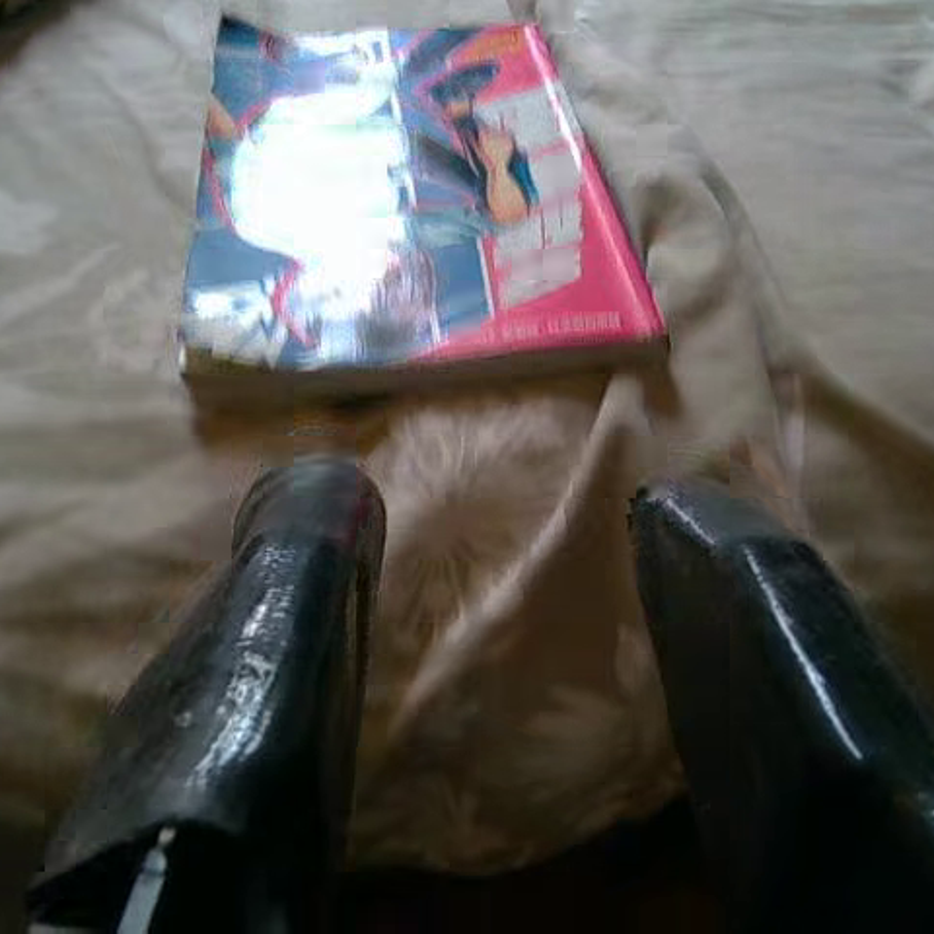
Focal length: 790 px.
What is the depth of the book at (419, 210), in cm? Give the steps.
Physical size ≈ 13.1 cm
Opposite edges: (197, 210), (621, 210)
Apparent size = 621 - 197 = 424 px
Distance from the camera = focal length * physical size / apparent size = 790 * 13.1 / 424 = 24.4 cm
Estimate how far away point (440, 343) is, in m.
0.211
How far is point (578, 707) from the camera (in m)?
0.208
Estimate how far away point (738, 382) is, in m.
0.220
